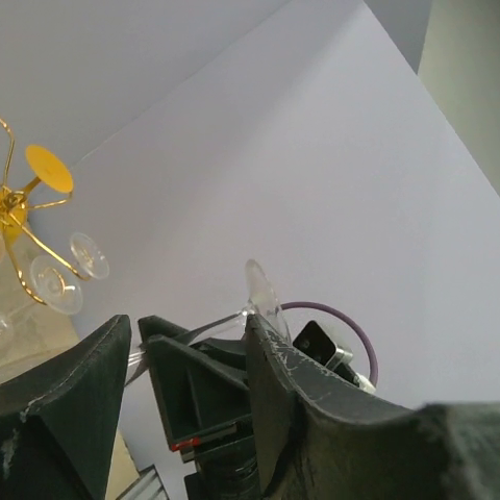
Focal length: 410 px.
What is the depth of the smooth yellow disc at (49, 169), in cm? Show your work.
Real span ≈ 7.5 cm
Edge pixels: (27, 147), (71, 191)
Span in pixels = sqrt((71 - 27)^2 + (191 - 147)^2) = 62 px
Depth = focal length * real span / span in pixels = 410 * 7.5 / 62 = 49.6 cm
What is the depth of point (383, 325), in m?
0.825
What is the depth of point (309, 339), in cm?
34.1
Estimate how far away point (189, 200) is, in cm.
94.0
